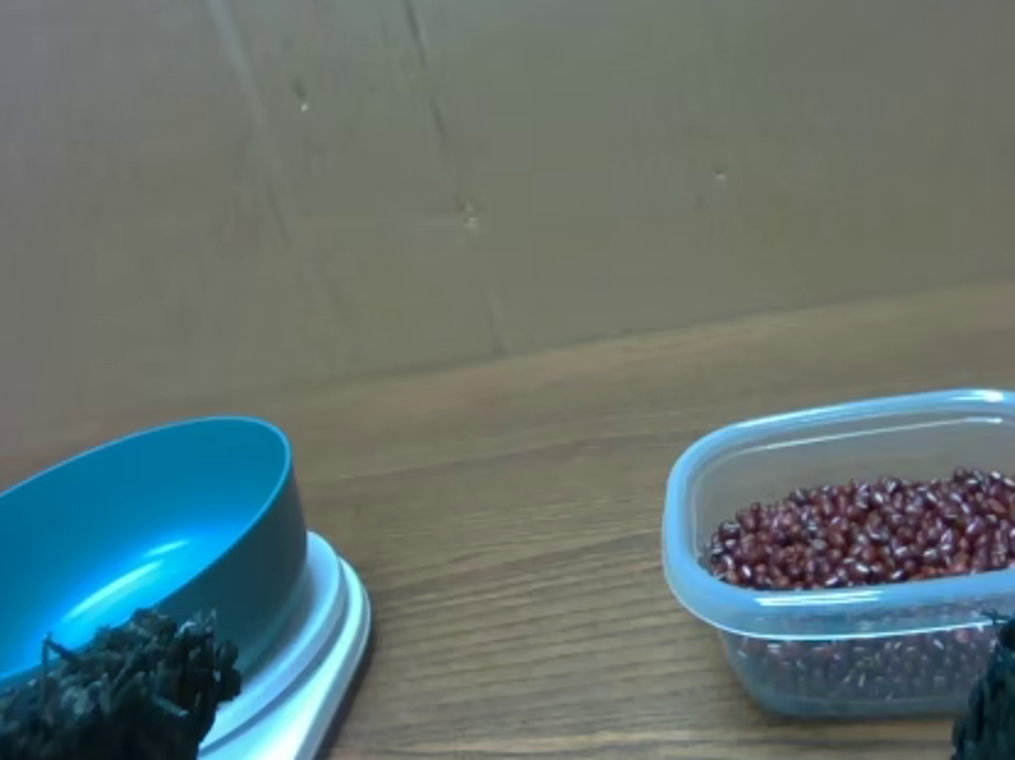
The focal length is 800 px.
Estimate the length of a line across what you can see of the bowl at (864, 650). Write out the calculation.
Physical span ≈ 12.2 cm
Opposite edges: (891, 397), (930, 711)
Span in pixels = sqrt((930 - 891)^2 + (711 - 397)^2) = 316 px
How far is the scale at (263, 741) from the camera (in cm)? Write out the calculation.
Physical span ≈ 3.7 cm
Opposite edges: (250, 675), (333, 716)
Span in pixels = sqrt((333 - 250)^2 + (716 - 675)^2) = 93 px
Distance = focal length * physical span / span in pixels = 800 * 3.7 / 93 = 31.8 cm
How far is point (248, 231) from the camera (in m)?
0.62
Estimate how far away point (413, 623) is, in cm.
38.1
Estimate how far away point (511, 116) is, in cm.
57.2
